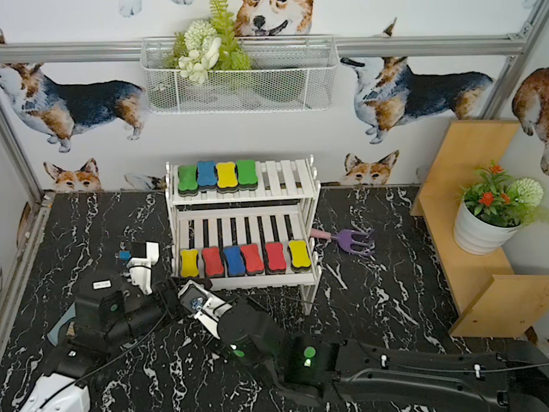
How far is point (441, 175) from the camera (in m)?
1.081
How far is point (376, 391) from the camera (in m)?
0.509
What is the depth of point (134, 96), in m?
1.050
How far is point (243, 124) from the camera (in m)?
1.122
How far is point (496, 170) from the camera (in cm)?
90.0
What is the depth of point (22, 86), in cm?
102.1
